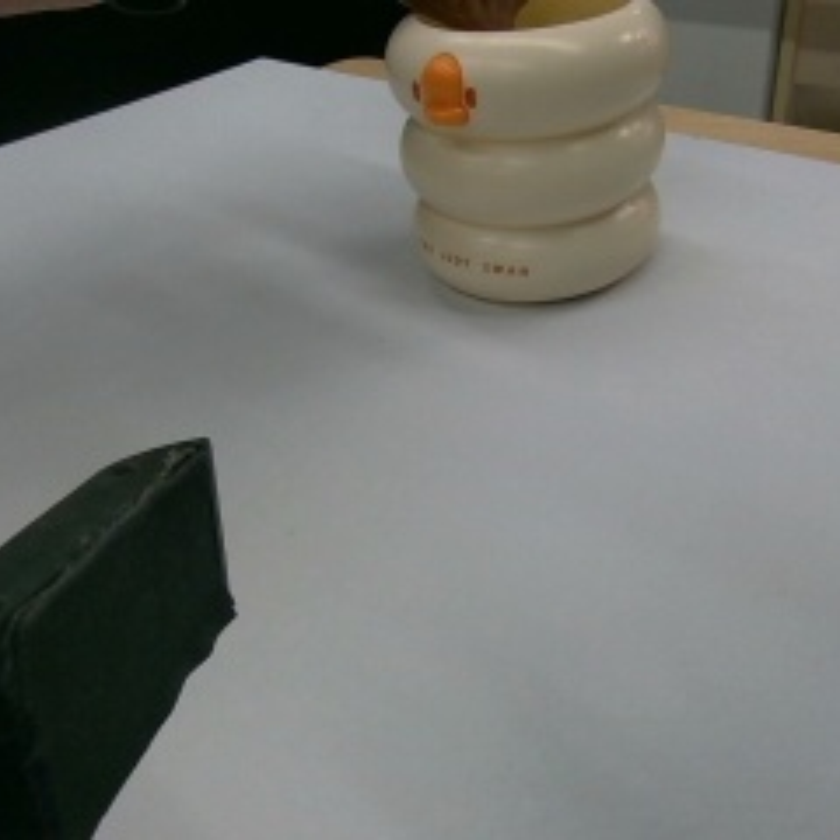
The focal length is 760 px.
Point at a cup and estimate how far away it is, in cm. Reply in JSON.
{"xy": [533, 159], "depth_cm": 26.0}
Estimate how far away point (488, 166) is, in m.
0.261
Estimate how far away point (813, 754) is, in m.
0.158
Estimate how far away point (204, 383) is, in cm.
28.0
